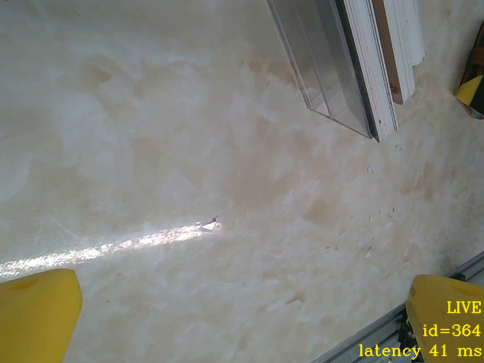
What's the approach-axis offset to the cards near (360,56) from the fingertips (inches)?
Approx. 3.7 inches.
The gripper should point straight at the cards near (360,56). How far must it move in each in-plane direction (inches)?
2.1 inches to the right; 2.0 inches up.
